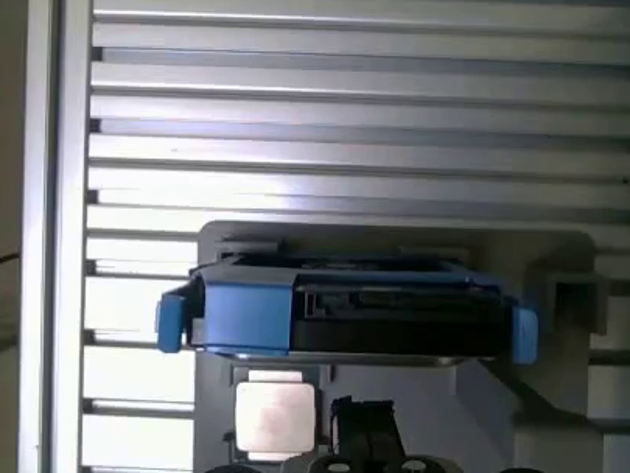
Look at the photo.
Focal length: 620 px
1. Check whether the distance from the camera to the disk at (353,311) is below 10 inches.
Yes
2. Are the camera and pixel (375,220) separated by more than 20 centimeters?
Yes
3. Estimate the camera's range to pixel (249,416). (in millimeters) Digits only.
323
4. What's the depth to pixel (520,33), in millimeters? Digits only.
335
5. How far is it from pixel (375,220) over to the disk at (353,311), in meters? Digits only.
0.156
